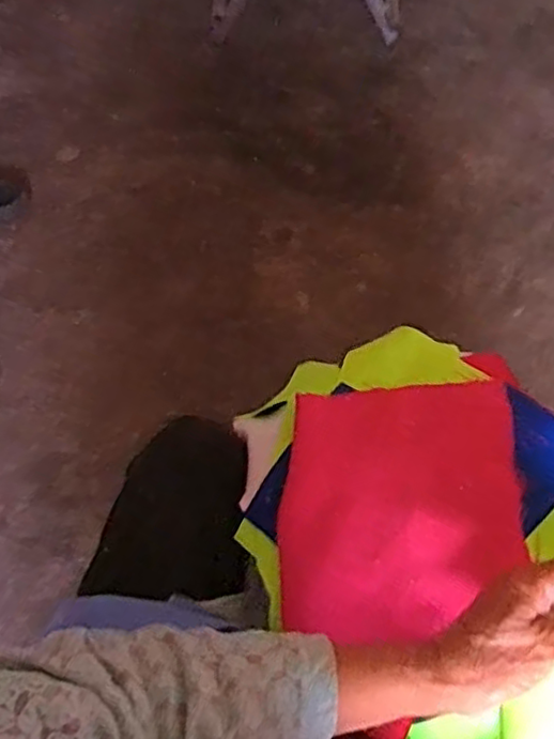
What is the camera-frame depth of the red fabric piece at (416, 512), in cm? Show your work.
Edge pixels: (401, 388), (401, 642)
Actual span across the line of sight ~ 20.8 cm
Apparent span = 642 - 388 = 254 px
Focal length ~ 690 px
Distance = focal length * actual span / apparent span = 690 * 20.8 / 254 = 56.5 cm
